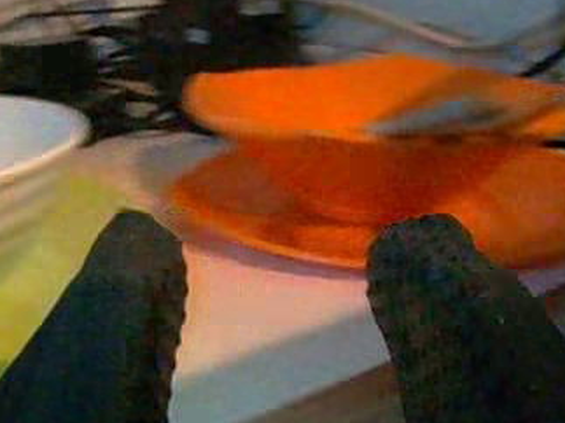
Can you estimate how far the spot at (474,23) is from the spot at (385,275) (millimeters)? Just the number. 460
Can you estimate how far the spot at (249,306) is from the spot at (397,336) (millimeters)? Just the number. 190
Can you estimate how far the spot at (107,55) is from the spot at (450,83) (millimeters)? Just the number. 319
What's the depth to the spot at (107,55) (millimeters)? Just the number. 604
In this picture, how far from the camera is the spot at (450,83) (millimeters)? Just the number. 423
Camera-to-spot at (474,23) range (millimeters)? Just the number. 519
